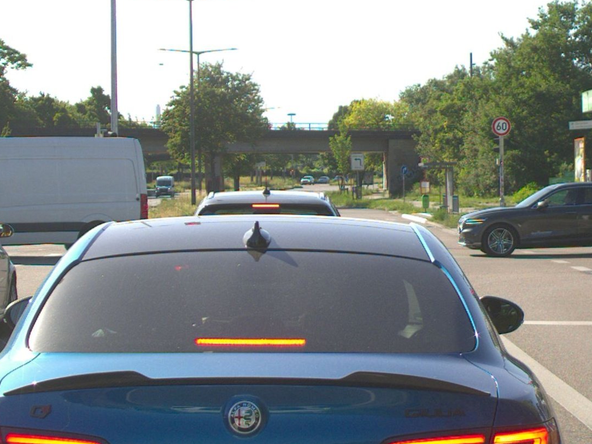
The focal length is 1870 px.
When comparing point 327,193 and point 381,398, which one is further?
point 327,193

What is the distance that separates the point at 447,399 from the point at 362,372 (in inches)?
9.3

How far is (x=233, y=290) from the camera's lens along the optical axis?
16.5 feet

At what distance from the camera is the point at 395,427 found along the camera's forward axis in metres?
4.60

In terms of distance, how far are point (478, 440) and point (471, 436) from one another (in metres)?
0.02

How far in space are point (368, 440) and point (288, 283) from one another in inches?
25.7

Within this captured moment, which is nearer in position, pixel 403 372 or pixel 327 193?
pixel 403 372

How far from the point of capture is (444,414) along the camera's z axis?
15.3ft

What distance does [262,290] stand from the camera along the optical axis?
498cm

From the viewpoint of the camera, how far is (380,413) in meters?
4.58

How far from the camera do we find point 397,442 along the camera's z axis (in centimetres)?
459

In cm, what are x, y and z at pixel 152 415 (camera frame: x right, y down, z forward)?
(-35, 47, 458)

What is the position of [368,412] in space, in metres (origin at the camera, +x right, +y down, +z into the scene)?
(0.18, 0.46, 4.57)

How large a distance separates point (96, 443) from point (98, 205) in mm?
35940

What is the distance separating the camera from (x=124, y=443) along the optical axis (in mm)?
4595

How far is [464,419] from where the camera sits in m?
4.64

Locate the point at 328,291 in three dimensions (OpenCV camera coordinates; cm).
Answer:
(9, 19, 525)

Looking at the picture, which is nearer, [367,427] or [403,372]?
[367,427]

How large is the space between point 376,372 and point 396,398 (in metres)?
0.33

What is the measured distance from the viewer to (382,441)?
15.0ft

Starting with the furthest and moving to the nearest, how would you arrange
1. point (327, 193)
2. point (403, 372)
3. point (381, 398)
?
point (327, 193) → point (403, 372) → point (381, 398)

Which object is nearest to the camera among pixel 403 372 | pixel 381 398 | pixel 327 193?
pixel 381 398

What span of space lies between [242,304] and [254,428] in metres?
0.33
